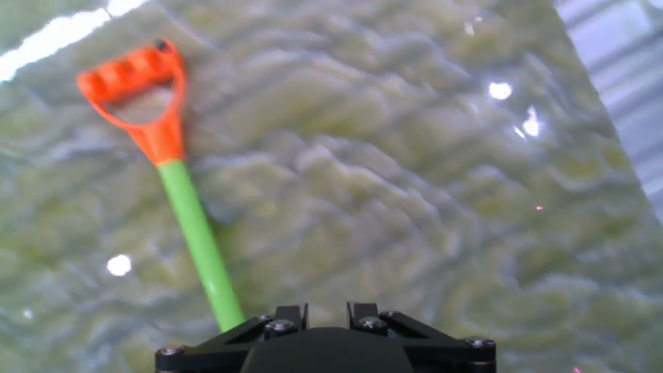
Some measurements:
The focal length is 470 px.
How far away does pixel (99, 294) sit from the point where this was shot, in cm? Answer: 39 centimetres
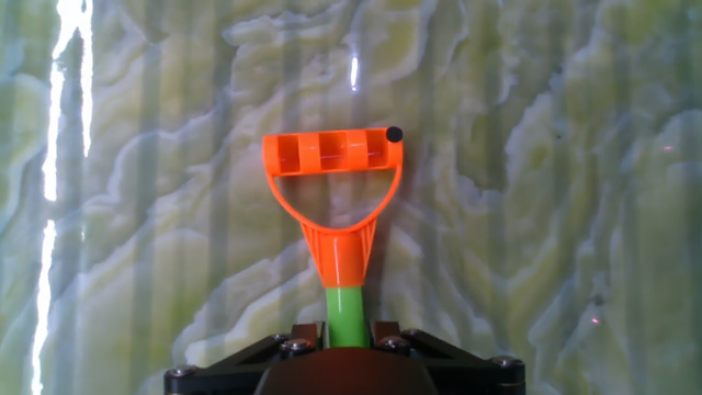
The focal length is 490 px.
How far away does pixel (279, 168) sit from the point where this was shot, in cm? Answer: 26 centimetres
